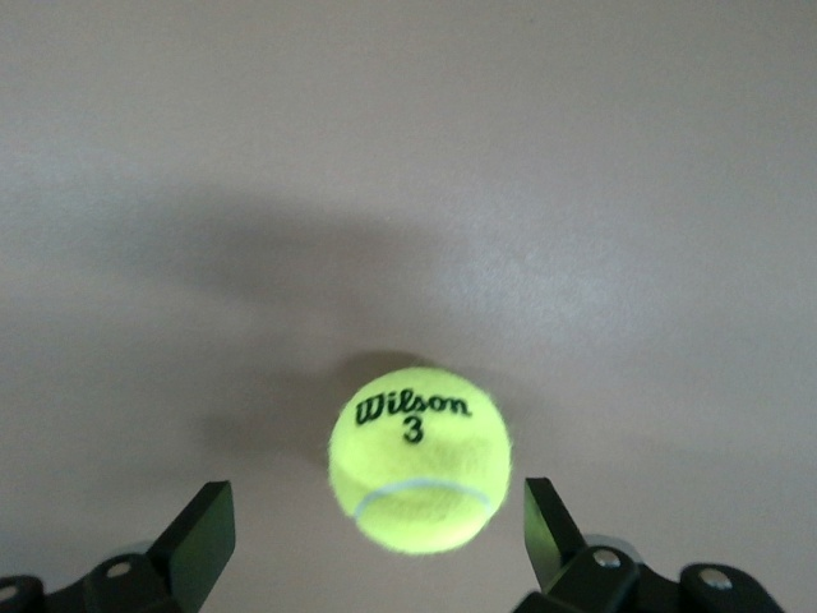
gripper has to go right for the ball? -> yes
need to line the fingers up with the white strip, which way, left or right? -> right
